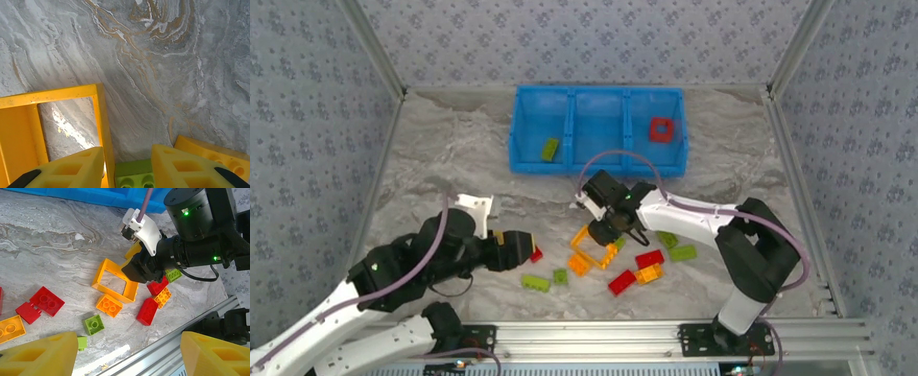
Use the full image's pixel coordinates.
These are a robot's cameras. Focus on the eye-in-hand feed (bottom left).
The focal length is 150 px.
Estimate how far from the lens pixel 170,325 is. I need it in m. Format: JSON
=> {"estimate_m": 0.432}
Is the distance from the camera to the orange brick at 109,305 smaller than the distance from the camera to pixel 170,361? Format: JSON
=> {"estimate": true}
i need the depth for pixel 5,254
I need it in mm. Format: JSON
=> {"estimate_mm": 266}
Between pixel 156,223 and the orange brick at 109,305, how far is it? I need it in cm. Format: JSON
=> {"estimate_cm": 34.9}
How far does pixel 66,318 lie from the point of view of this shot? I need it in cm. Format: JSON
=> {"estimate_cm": 29.3}
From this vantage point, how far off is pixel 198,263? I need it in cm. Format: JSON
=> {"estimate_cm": 23.7}
